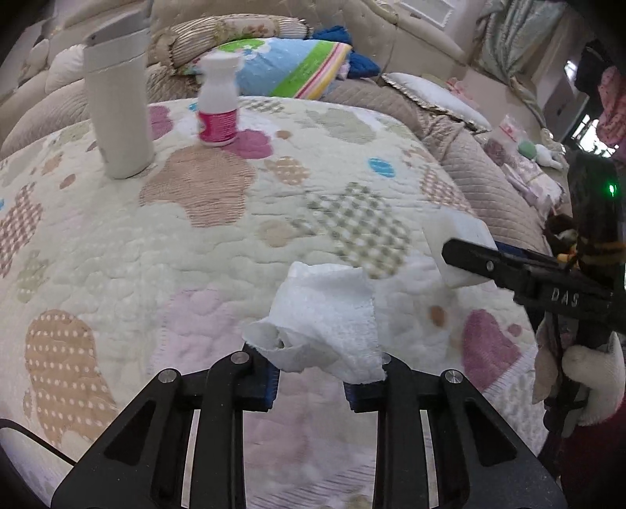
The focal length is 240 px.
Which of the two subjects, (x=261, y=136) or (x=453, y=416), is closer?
(x=453, y=416)

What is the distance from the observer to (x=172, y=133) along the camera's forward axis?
0.244 metres

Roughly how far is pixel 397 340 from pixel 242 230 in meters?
0.153

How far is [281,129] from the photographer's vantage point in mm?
294

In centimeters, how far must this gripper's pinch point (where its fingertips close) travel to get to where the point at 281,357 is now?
5.3

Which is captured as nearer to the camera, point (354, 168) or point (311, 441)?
point (311, 441)

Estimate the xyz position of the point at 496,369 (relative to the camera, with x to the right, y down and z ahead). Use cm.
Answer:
(19.7, 12.0, 17.6)

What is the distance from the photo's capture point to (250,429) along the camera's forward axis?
116 millimetres

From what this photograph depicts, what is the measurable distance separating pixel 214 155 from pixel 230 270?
145 millimetres

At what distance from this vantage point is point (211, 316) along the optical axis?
14.9cm

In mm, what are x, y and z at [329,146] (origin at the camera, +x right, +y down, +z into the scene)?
(26, -144, 295)

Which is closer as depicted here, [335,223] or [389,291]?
[389,291]

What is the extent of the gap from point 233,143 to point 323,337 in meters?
0.255

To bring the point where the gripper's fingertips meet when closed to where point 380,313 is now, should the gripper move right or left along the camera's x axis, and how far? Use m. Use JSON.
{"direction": "right", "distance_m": 0.056}

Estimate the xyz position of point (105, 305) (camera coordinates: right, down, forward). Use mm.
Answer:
(-151, 36, 127)

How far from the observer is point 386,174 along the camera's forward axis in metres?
0.295

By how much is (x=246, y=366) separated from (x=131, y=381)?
10.7 centimetres

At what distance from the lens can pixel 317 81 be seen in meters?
0.719

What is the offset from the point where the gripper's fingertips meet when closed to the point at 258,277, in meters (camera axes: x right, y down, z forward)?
(-0.037, -0.019, 0.043)

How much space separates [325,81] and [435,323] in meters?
0.900

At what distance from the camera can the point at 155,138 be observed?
0.764 feet

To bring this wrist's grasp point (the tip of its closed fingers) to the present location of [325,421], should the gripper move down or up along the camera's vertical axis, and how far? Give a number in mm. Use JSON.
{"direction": "down", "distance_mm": 72}

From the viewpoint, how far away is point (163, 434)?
42 millimetres

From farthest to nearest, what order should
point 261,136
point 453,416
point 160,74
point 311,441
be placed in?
point 160,74
point 261,136
point 311,441
point 453,416

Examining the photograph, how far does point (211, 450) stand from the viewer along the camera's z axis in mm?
42

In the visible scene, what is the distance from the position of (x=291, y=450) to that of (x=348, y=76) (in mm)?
1243

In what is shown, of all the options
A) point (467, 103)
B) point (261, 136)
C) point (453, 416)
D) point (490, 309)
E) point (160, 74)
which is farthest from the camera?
point (467, 103)
